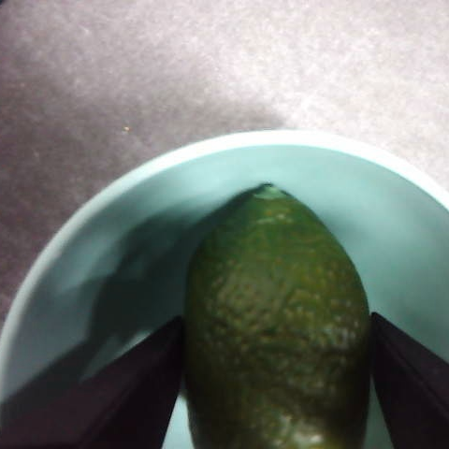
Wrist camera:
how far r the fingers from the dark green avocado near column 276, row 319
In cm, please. 3.6
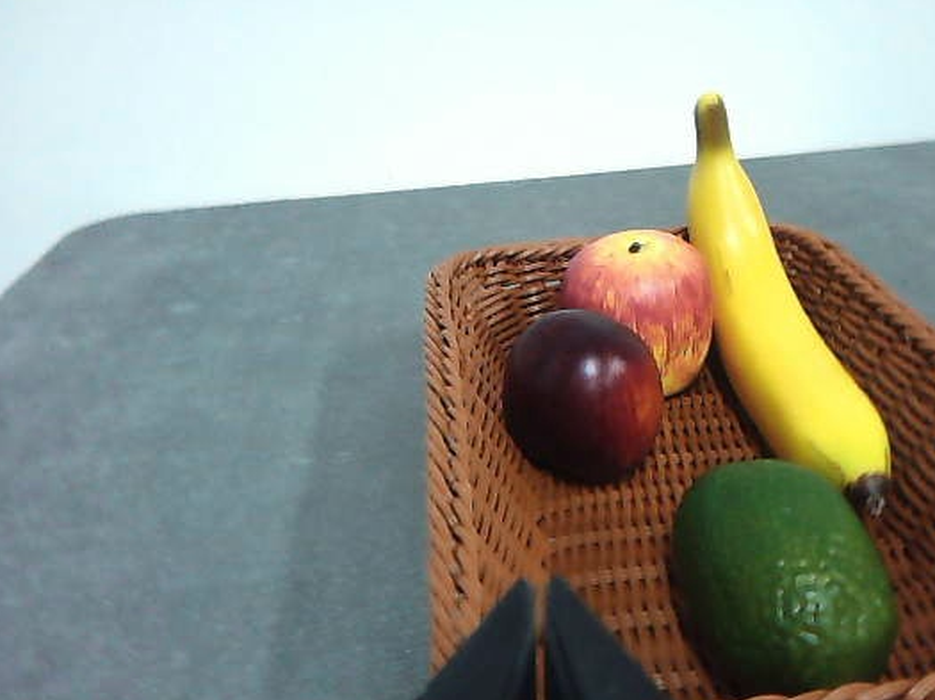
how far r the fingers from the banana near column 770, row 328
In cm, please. 24.7
